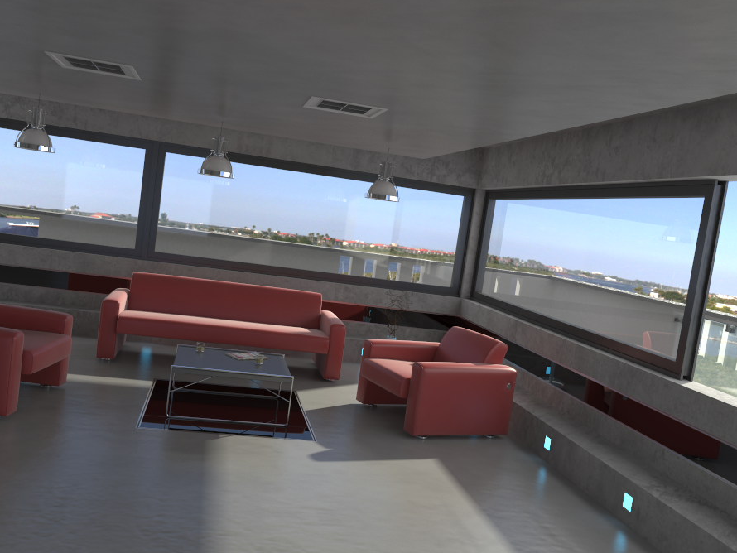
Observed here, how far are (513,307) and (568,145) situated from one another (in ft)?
6.84

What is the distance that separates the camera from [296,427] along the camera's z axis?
6252 millimetres

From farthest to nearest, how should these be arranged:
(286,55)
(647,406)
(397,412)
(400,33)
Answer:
(397,412) → (647,406) → (286,55) → (400,33)

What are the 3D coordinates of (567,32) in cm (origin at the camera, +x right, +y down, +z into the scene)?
(77, -94, 287)

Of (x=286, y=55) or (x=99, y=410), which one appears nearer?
(x=286, y=55)

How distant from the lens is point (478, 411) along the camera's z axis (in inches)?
260

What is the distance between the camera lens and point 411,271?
10.0 metres

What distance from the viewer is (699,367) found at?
348 inches

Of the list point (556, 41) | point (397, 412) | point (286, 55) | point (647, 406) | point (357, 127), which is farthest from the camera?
point (397, 412)

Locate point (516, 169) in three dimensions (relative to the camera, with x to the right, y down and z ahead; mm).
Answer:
(1743, -1264, 8715)

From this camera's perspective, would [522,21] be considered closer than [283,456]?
Yes

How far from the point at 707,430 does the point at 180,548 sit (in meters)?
3.48

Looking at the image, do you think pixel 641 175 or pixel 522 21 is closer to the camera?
pixel 522 21

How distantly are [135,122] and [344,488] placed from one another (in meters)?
5.86

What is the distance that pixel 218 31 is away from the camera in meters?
3.63

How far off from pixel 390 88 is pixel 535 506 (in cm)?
303

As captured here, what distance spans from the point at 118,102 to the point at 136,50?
294 centimetres

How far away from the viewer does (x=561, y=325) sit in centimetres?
742

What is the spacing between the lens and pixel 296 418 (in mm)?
6527

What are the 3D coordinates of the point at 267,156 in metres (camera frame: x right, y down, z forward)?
(-1.28, -1.53, 9.34)

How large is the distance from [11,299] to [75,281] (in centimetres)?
79

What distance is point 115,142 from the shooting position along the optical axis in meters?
9.05

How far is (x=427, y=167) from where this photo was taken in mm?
9761
